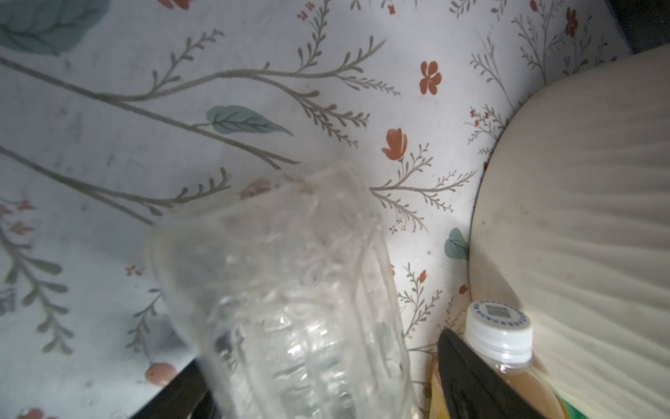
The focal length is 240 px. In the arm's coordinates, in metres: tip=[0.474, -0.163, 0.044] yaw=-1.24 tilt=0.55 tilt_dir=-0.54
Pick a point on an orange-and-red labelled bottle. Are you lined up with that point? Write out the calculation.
Orange-and-red labelled bottle: at (500, 326)
Where the gripper would land: (311, 313)
Gap right in the image ~ 0.087 m
Gap up in the image ~ -0.009 m
Image right, in the arm's axes = (cos(yaw), sin(yaw)) = (cos(-1.24), sin(-1.24)) = (0.325, -0.946)
Image up, in the arm's axes = (-sin(yaw), cos(yaw)) = (0.946, 0.325)
Move = gap right * image right + gap up * image up = 0.087 * (0.325, -0.946) + (-0.009) * (0.946, 0.325) = (0.020, -0.085) m
New position = tip + move = (0.474, -0.163) + (0.020, -0.085) = (0.494, -0.248) m
Length of the move = sqrt(0.020**2 + (-0.085)**2) = 0.087 m
Lined up (within 0.02 m)? 0.087 >= 0.02, so no
